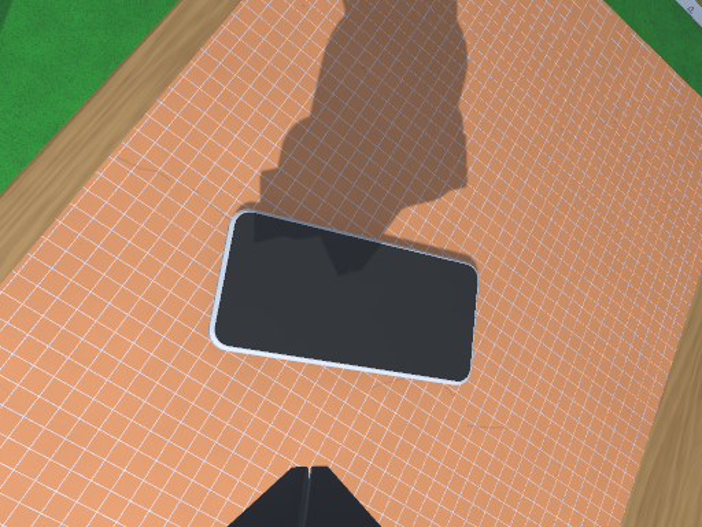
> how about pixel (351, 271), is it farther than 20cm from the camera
yes
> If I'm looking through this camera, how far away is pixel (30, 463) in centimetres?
21.2cm
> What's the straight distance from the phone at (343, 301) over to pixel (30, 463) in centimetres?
14.8cm
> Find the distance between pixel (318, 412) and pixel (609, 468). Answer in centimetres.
19.0cm
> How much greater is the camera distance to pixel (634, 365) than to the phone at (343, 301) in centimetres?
7.7cm
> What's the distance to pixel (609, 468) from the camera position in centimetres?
32.0cm
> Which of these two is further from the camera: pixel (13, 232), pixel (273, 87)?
pixel (273, 87)
